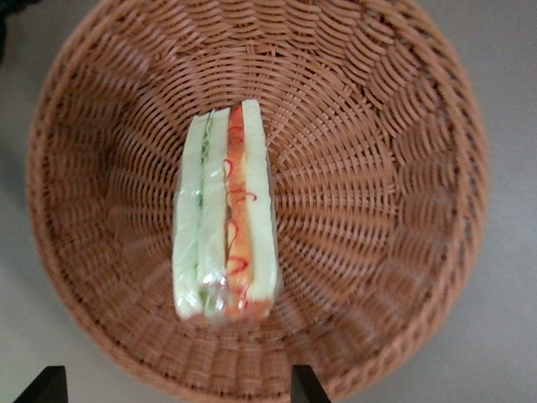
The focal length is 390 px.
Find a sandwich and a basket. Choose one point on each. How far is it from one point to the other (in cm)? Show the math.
Sandwich: at (226, 213), depth ≈ 18.8 cm
Basket: at (378, 199), depth ≈ 25.5 cm
Offset in the image plane ≈ 10.3 cm
Depth offset = 25.5 - 18.8 = 6.7 cm
Distance = sqrt(offset in the image plane^2 + depth offset^2) = sqrt(10.3^2 + 6.7^2) = 12.3 cm
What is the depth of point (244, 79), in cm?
26.5
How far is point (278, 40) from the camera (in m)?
0.256
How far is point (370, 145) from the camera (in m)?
0.251
